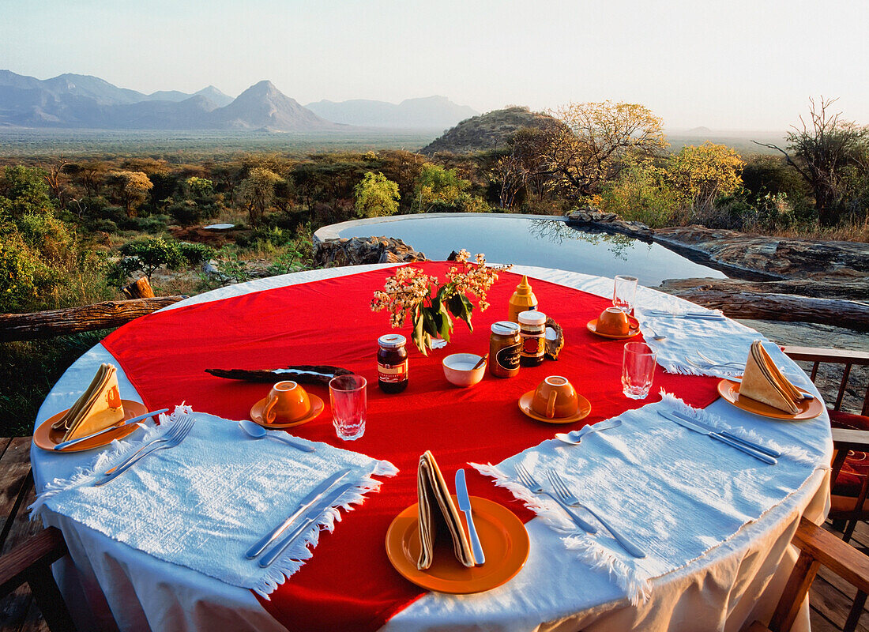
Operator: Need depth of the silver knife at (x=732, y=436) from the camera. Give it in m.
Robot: roughly 0.878 meters
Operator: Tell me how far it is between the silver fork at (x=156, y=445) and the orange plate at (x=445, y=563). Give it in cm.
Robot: roughly 48.8 centimeters
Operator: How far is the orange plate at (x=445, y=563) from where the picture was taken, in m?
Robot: roughly 0.640 meters
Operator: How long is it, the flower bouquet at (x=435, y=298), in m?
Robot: roughly 0.271 meters
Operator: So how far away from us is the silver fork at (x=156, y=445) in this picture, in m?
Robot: roughly 0.854 meters
